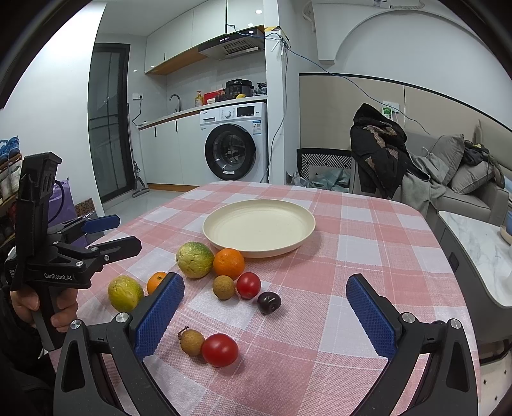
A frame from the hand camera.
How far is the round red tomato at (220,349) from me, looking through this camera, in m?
It's 0.131m away.
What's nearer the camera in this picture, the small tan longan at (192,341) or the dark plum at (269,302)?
The closer one is the small tan longan.
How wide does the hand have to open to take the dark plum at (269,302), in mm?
About 26mm.
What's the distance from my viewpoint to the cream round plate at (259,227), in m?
That's 0.370m.
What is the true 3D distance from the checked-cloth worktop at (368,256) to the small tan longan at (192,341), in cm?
My estimate is 27.3cm.
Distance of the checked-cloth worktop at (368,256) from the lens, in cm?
Depth: 28.0cm.
